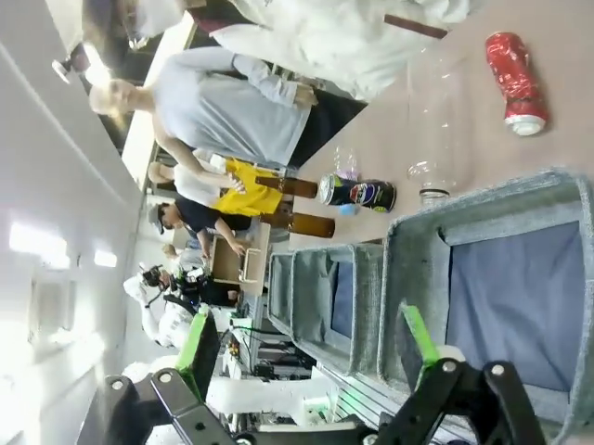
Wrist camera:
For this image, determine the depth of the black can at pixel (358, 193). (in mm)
~574 millimeters
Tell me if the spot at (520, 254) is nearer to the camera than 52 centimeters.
yes
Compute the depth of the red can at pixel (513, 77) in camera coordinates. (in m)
~0.291 meters
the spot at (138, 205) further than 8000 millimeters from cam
no
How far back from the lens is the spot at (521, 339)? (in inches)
~11.1 inches
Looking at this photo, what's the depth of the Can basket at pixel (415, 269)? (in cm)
~43.8 centimeters
